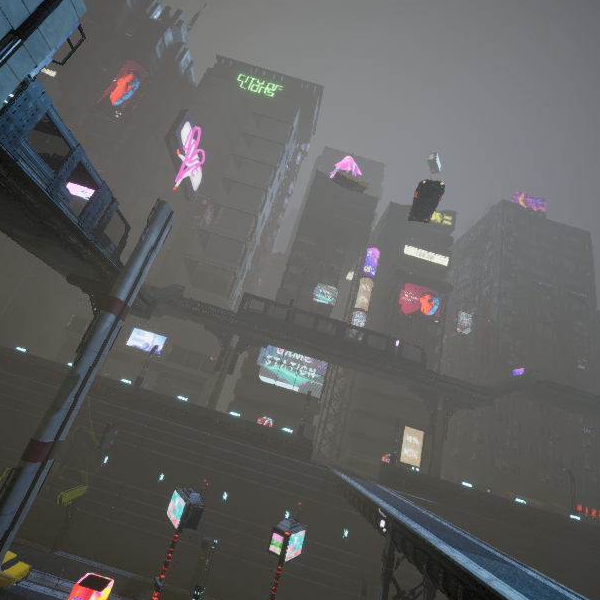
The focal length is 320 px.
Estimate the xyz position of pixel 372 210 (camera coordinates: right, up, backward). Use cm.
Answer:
(1290, 1605, -5747)

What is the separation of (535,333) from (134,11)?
105m

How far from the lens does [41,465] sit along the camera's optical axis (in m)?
17.9

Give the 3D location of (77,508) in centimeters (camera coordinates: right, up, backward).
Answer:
(-1953, -1825, -2768)

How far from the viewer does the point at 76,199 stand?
5462cm

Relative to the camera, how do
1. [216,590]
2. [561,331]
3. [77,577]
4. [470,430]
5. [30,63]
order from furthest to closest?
[561,331] > [470,430] > [216,590] > [77,577] > [30,63]

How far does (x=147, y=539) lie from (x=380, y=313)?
1629 inches

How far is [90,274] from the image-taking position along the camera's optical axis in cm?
2110

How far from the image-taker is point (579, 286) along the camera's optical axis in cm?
5741

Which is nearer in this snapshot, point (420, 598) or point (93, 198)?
point (93, 198)

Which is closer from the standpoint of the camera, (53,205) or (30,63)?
(30,63)

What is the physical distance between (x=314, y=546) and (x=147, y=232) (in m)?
30.5

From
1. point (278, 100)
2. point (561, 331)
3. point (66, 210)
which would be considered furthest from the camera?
point (278, 100)

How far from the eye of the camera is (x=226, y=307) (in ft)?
169

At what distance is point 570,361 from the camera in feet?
164

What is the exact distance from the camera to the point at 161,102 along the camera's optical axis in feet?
219

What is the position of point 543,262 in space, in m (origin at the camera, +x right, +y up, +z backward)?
(42.64, 6.63, -57.09)

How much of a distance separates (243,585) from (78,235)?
1219 inches

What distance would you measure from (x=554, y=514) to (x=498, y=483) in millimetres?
10347

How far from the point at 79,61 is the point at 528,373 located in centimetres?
9341

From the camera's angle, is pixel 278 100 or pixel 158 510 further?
pixel 278 100

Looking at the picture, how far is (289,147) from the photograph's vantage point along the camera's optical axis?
233ft

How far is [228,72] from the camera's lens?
6971cm
